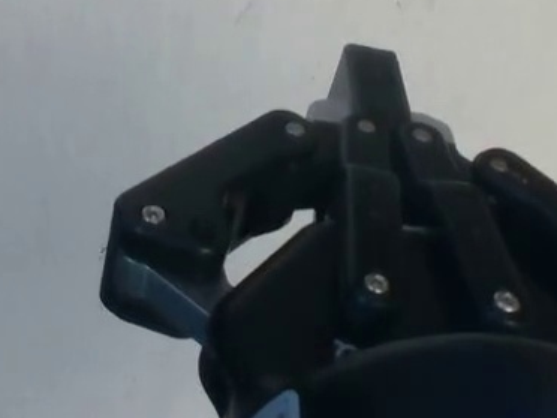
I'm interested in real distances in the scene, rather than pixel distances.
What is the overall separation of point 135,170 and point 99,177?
0.073 feet

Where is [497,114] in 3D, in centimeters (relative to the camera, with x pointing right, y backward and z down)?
(12.4, -52.3, -5.3)

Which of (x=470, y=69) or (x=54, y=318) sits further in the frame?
(x=54, y=318)

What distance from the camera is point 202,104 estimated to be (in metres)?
0.51

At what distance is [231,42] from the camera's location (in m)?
0.49

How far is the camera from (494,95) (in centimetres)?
51.6

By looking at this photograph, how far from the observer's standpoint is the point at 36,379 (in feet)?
2.03

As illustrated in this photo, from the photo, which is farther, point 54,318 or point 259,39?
point 54,318

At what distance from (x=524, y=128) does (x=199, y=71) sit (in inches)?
7.40

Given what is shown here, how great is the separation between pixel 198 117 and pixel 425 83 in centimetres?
12.9

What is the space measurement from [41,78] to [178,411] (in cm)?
26.0

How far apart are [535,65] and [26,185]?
299mm

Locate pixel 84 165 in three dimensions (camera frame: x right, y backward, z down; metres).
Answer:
(-0.114, -0.531, -0.026)

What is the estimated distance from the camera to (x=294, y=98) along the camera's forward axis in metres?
0.51

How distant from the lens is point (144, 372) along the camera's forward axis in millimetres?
617

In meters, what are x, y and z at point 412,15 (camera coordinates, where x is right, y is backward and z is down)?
(0.071, -0.489, -0.103)

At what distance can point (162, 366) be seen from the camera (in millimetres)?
615

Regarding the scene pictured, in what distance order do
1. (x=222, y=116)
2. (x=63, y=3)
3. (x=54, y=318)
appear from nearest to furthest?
(x=63, y=3) → (x=222, y=116) → (x=54, y=318)

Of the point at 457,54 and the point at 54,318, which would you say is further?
the point at 54,318

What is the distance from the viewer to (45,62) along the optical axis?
1.629 feet

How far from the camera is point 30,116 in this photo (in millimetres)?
514

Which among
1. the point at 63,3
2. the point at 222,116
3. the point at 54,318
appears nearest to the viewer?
the point at 63,3

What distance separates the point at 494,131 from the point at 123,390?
0.30 metres
